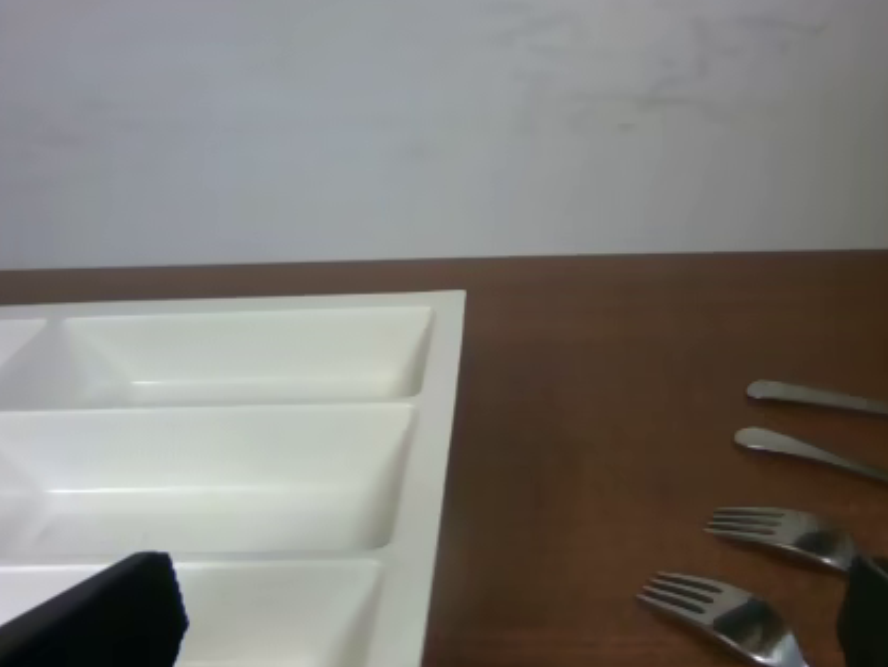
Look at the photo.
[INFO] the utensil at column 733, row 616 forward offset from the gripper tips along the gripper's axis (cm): 13.1
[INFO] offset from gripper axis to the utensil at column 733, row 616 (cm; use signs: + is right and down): +9.1, +14.5
